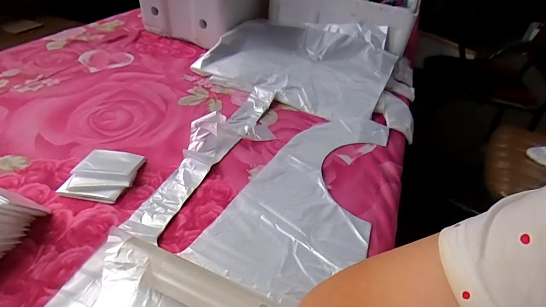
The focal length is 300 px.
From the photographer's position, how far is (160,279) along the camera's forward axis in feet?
1.056

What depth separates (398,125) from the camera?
24.82 inches

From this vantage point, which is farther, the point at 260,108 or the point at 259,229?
the point at 260,108

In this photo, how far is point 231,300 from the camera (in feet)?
1.013

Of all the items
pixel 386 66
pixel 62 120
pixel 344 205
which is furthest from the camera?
pixel 386 66

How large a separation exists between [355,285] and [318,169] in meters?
0.293

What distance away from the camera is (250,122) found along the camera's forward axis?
1.912ft

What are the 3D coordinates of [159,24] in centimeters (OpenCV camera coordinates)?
(-30.9, -35.2, 82.0)

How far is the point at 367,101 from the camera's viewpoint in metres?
0.654

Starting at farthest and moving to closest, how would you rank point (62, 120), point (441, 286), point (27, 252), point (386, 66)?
point (386, 66) → point (62, 120) → point (27, 252) → point (441, 286)

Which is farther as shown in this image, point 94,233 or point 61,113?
point 61,113

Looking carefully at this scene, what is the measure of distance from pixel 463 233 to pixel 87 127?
57.1cm

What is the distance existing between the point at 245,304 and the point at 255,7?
78.6 cm

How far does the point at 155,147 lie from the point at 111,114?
0.134 m

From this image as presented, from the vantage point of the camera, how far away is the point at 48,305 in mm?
312

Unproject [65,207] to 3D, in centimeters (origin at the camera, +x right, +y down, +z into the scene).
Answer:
(-28.0, 7.3, 40.8)

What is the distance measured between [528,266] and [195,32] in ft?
2.632

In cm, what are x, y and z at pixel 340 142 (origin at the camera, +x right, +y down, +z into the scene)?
(12.7, -2.1, 56.4)

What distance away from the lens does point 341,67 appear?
29.61 inches

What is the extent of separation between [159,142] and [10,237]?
231 millimetres

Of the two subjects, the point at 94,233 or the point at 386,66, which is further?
the point at 386,66

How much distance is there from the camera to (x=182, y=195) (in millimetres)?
439

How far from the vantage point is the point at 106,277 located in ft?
1.022
